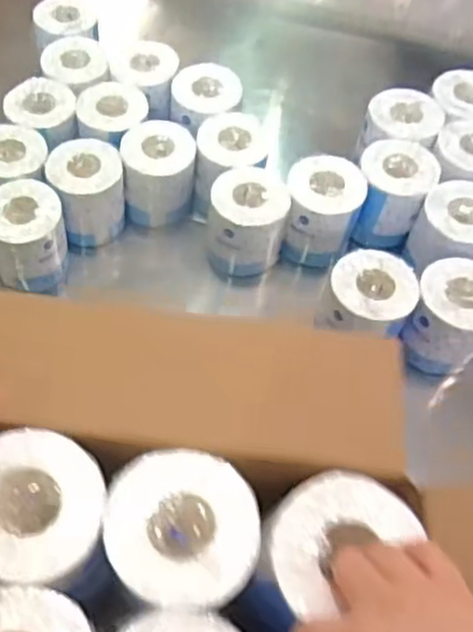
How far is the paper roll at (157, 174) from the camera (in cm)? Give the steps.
Edges: (157, 120), (157, 228)
Actual span ≈ 14.9 cm
Apparent span = 228 − 120 = 108 px
Focal length ≈ 710 px
Depth = focal length × actual span / apparent span = 710 × 14.9 / 108 = 98.0 cm
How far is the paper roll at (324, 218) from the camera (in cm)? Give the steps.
Edges: (324, 154), (324, 268)
Actual span ≈ 15.1 cm
Apparent span = 268 − 154 = 114 px
Depth = focal length × actual span / apparent span = 710 × 15.1 / 114 = 94.0 cm
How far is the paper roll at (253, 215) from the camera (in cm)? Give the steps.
Edges: (248, 166), (248, 277)
Actual span ≈ 14.4 cm
Apparent span = 277 − 166 = 111 px
Depth = focal length × actual span / apparent span = 710 × 14.4 / 111 = 92.1 cm
